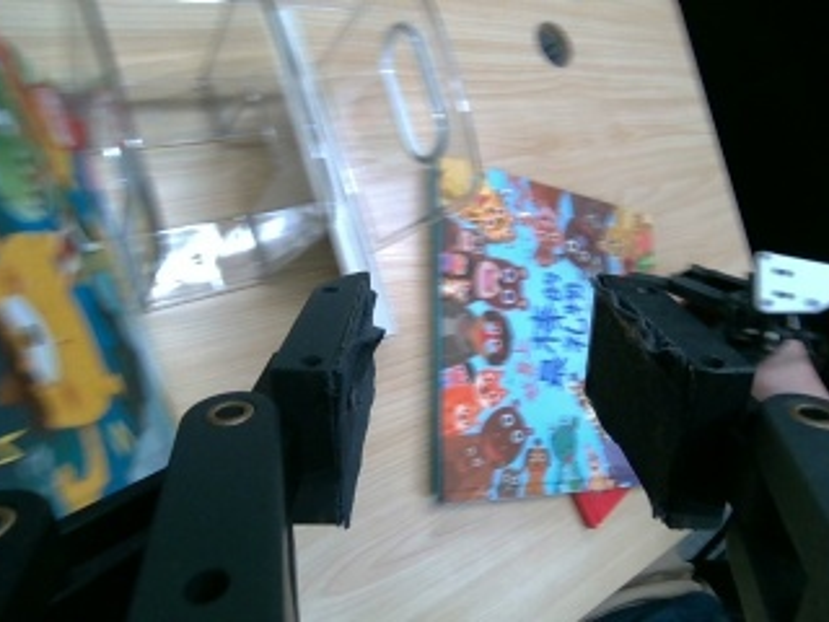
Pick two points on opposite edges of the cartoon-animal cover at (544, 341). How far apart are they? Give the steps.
Real size ≈ 26.6 cm
Opposite edges: (544, 185), (544, 496)
Size in the image = 496 − 185 = 311 px
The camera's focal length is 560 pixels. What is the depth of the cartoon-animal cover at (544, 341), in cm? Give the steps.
Distance from the camera = focal length × real size / size in the image = 560 × 26.6 / 311 = 47.9 cm
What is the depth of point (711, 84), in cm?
135.9
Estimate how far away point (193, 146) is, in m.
0.368
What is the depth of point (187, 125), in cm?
36.9
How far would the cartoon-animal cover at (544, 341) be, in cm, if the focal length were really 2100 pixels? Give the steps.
Distance from the camera = focal length × real size / size in the image = 2100 × 26.6 / 311 = 179.6 cm
